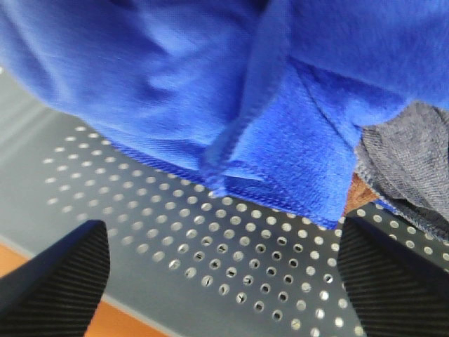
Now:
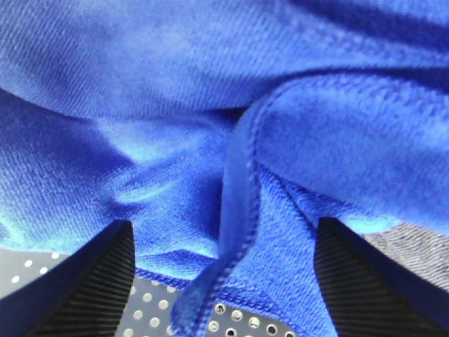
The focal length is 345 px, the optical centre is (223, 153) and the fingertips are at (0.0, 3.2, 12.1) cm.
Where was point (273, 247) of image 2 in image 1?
[283, 134]
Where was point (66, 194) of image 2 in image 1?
[111, 62]
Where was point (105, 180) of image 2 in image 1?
[142, 61]
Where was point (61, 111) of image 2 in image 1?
out of view
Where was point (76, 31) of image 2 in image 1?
out of view
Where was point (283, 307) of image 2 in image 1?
[286, 186]
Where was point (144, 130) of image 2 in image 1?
[180, 16]
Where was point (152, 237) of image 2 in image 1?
[176, 123]
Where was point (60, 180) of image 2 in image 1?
[107, 49]
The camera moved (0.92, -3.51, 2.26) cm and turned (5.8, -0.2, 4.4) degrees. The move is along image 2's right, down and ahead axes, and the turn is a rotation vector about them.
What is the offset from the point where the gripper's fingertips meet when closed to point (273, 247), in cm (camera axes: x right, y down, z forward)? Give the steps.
Same point in image 1: (283, 134)
Lens distortion: small
With the camera's turn undone = (283, 134) rotated by (-5.8, 0.2, -4.4) degrees = (284, 164)
Disparity in y = 164 - 247 = -83 px
Pixels from centre = 164 - 153 = 11 px
Depth = (focal length × move down - pixels from centre × move ahead) / disparity = (345 × (-3.51) - 11 × 2.26) / (-83) = (-1210.95 - 24.86) / (-83) = -1235.81 / (-83) = 14.9 cm
Right of the camera = (x - centre x) × depth / focal length = (273 - 223) × 14.9 / 345 = 2.2 cm
Down from the camera = (y - centre y) × depth / focal length = (247 - 153) × 14.9 / 345 = 4.1 cm
From the fingertips = (right, down, depth) - fingertips = (2.2, 4.1, 14.9) - (0.0, 3.2, 12.1) = (2.2, 0.9, 2.8) cm
Between the fingers? no
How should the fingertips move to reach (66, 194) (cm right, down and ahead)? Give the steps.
Same point in image 1: (111, 62)
Lens distortion: small
With the camera's turn undone = (111, 62) rotated by (-5.8, 0.2, -4.4) degrees = (109, 107)
Disparity in y = 107 - 194 = -87 px
Pixels from centre = 107 - 153 = -46 px
Depth = (focal length × move down - pixels from centre × move ahead) / disparity = (345 × (-3.51) - (-46) × 2.26) / (-87) = (-1210.95 - (-103.96)) / (-87) = -1106.99 / (-87) = 12.7 cm
Right of the camera = (x - centre x) × depth / focal length = (66 - 223) × 12.7 / 345 = -5.8 cm
Down from the camera = (y - centre y) × depth / focal length = (194 - 153) × 12.7 / 345 = 1.5 cm
From the fingertips = (right, down, depth) - fingertips = (-5.8, 1.5, 12.7) - (0.0, 3.2, 12.1) = (-5.8, -1.7, 0.6) cm
Between the fingers? no
